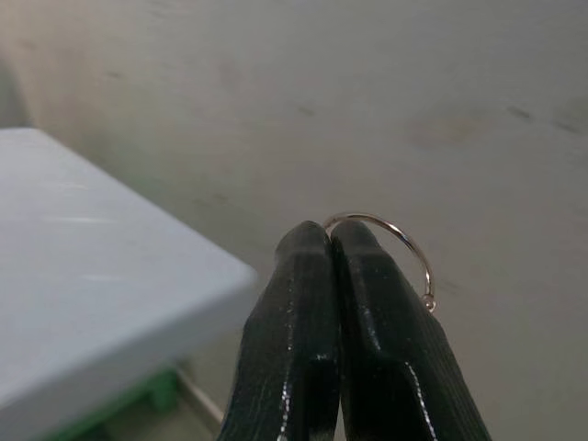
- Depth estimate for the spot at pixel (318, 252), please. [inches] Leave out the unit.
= 3.0
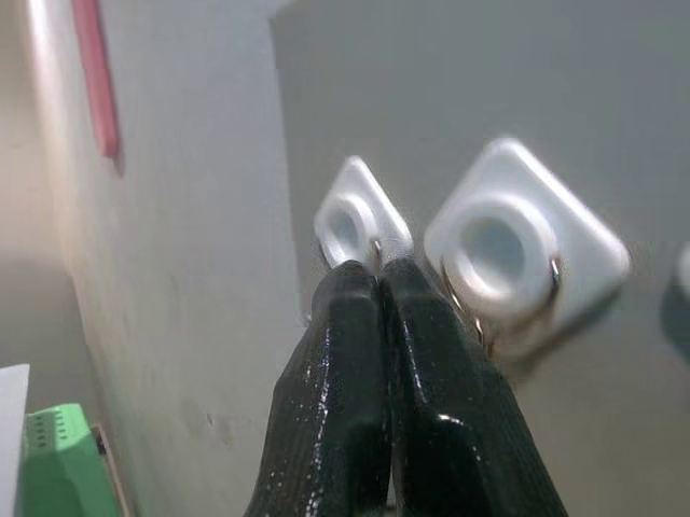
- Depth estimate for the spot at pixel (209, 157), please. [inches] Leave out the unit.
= 10.3
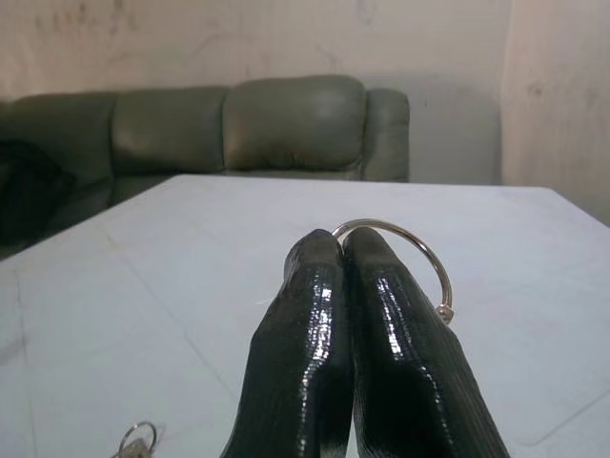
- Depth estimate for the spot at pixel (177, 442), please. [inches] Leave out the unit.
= 8.5
